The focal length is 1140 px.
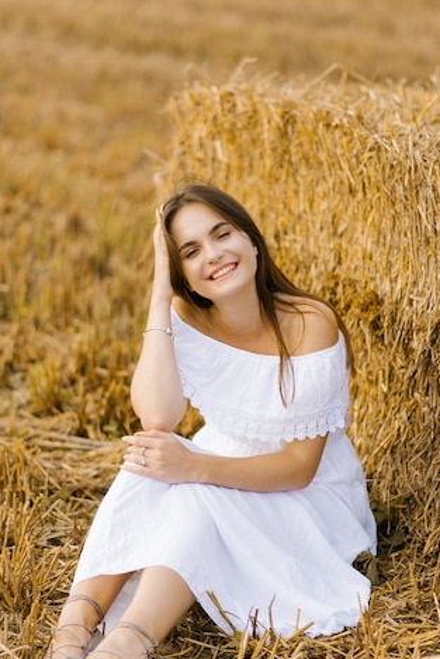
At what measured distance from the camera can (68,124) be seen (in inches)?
422

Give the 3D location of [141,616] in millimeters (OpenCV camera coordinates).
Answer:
(-197, 718, 2833)

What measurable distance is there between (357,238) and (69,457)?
1370 millimetres

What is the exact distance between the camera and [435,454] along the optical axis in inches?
144

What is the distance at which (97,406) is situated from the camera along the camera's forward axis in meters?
4.69

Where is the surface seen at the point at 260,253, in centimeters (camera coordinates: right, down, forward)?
(12, -23, 347)

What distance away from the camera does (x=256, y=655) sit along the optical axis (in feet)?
9.29

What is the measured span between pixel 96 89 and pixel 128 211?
485 cm

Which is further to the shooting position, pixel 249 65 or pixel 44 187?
pixel 249 65

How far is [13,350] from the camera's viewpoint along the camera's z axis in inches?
209

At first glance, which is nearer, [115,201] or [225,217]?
[225,217]

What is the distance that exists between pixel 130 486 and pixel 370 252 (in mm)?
1318

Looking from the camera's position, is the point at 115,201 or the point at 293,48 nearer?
the point at 115,201

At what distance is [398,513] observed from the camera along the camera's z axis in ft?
12.2

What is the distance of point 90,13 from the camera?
16.1 metres

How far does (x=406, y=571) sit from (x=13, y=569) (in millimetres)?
1189

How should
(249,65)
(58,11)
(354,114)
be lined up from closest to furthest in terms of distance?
1. (354,114)
2. (249,65)
3. (58,11)

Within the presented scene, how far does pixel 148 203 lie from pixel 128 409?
12.4ft

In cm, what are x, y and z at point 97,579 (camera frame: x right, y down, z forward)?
(-33, 67, 302)

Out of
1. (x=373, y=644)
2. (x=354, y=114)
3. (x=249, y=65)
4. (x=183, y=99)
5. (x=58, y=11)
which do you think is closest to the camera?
(x=373, y=644)

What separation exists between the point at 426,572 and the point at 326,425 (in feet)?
1.89

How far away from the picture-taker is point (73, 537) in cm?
370

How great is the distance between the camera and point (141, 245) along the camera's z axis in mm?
7036
